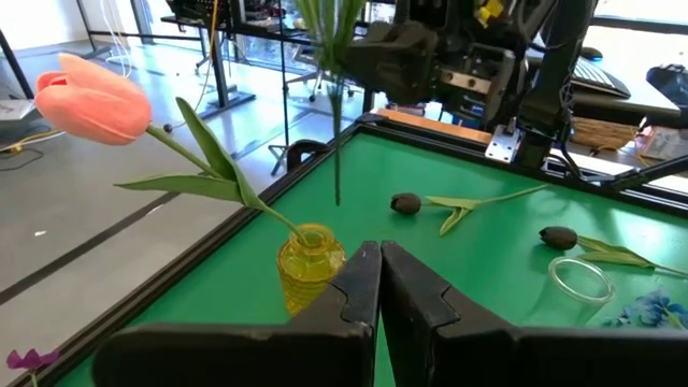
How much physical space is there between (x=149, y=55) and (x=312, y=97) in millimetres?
2124

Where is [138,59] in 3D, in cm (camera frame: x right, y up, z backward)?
(-230.7, 151.5, -380.6)

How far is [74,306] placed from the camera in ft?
4.403

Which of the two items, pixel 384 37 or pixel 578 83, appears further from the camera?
pixel 578 83

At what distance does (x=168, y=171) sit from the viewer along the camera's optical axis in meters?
2.158

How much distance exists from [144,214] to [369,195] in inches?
64.64

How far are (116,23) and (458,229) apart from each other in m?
4.504

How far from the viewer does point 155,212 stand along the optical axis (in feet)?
6.009

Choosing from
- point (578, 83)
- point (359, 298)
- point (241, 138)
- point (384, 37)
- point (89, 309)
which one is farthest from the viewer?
point (241, 138)

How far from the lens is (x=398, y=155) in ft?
2.349

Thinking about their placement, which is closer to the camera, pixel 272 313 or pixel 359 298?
pixel 359 298

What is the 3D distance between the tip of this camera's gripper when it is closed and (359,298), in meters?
0.042

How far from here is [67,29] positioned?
3698mm

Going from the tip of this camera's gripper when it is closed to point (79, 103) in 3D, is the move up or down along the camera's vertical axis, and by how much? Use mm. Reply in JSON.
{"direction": "up", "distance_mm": 60}

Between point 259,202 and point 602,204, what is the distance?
62.4 centimetres

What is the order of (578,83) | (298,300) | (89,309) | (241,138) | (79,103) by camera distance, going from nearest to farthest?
(79,103) → (298,300) → (578,83) → (89,309) → (241,138)

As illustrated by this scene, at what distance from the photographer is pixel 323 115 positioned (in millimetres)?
2961

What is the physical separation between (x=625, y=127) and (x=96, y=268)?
335.9 cm

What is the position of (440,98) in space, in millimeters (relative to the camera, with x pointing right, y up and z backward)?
(76, 81, -286)

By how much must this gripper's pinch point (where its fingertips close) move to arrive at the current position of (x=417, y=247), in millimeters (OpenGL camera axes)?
(89, -53, -384)

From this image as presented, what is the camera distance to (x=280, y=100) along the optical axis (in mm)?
3216

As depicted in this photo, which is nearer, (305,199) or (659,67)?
(305,199)

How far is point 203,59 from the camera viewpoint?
3620mm

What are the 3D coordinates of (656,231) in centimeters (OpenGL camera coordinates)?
(49.4, -5.5, -55.2)

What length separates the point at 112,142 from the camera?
0.168 metres

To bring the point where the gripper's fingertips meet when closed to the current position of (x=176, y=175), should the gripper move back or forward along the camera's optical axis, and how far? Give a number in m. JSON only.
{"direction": "forward", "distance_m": 0.096}
